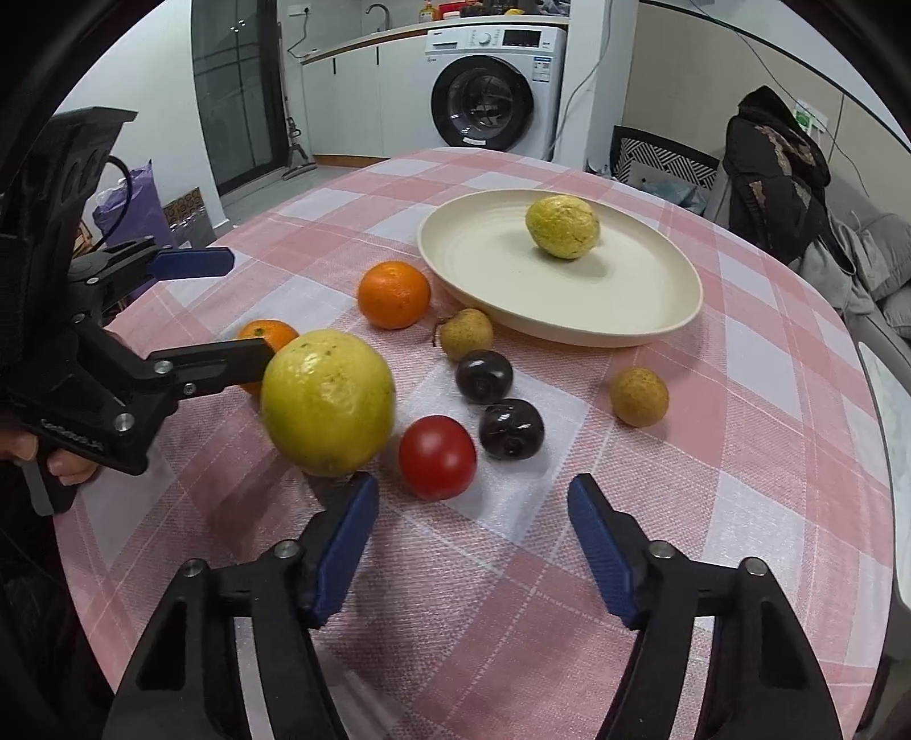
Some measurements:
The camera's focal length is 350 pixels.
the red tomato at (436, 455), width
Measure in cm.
approx. 2.8 cm

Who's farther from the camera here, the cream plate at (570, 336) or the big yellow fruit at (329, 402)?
the cream plate

